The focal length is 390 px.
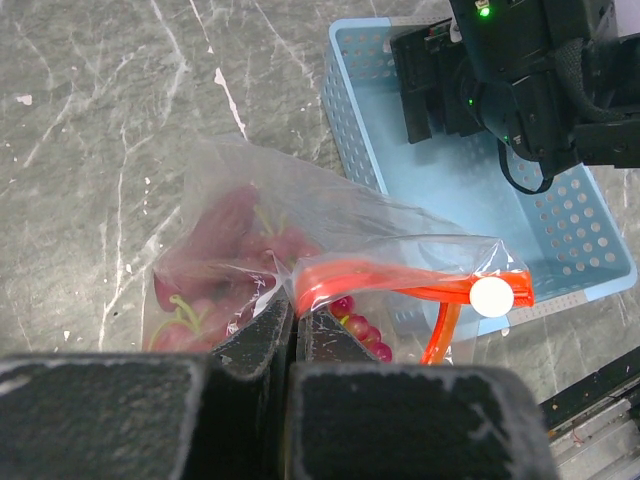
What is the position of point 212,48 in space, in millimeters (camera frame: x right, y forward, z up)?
(-113, 415, 207)

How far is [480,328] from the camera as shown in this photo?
28.2 centimetres

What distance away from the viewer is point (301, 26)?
1.477ft

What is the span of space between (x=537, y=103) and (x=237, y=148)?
254 millimetres

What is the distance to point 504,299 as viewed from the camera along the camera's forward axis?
0.146 meters

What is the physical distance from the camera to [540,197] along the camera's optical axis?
0.408 metres

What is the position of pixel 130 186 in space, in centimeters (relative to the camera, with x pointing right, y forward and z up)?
(-16.9, 35.0, 5.1)

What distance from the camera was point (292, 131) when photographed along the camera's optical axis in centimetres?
40.3

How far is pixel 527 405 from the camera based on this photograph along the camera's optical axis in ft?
0.113

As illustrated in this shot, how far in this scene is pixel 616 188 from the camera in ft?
1.553

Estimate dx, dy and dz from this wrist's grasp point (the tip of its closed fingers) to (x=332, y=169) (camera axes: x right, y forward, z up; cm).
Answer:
(1.3, 24.8, 9.3)

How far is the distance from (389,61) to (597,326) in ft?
1.156

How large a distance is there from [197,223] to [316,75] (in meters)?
0.218

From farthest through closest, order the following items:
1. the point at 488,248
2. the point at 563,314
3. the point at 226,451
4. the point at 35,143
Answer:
1. the point at 563,314
2. the point at 35,143
3. the point at 488,248
4. the point at 226,451

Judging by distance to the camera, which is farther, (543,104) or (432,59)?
(432,59)

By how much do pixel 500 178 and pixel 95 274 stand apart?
1.365 ft

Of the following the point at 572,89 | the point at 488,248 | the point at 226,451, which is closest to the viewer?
the point at 226,451

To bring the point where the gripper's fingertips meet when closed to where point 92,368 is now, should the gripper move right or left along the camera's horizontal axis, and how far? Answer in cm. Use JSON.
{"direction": "left", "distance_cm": 2.1}

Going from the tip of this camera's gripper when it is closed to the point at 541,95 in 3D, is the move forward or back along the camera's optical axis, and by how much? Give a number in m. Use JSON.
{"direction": "forward", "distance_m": 0.079}

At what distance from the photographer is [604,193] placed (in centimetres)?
46.7

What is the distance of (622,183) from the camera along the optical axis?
478 millimetres

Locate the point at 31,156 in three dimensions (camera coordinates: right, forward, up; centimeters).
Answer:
(-25.2, 34.0, 7.6)

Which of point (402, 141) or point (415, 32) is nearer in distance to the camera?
point (415, 32)

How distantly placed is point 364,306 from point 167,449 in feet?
1.062

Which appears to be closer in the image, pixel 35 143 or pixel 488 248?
pixel 488 248

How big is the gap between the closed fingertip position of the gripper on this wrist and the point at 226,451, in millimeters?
100

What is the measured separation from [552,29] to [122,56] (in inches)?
14.87
